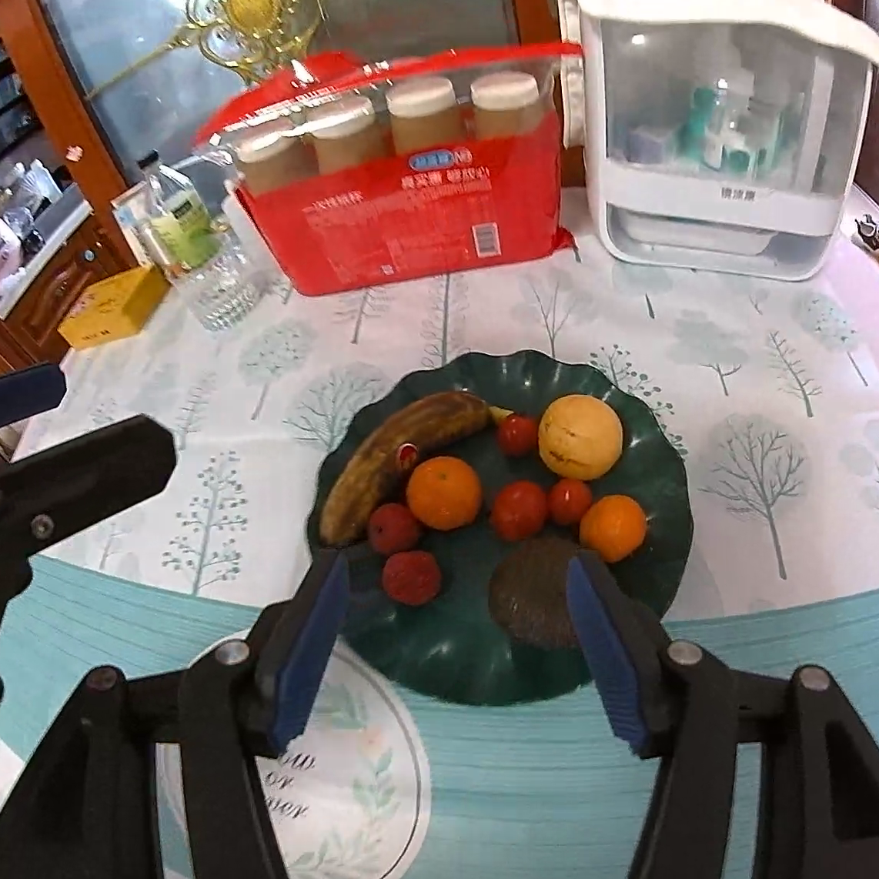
Looking at a transparency of this image from its reverse side, is the yellow box located at (115, 309) to the right or left? Right.
Suppose a life-size photo of the red package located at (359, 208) is scaled to the real-world size of the small orange fruit located at (444, 489). Does it get enlarged? No.
Which would be more likely to stick out past the edges of a small coaster if placed on it, the red package or the small orange fruit located at (444, 489)? The red package.
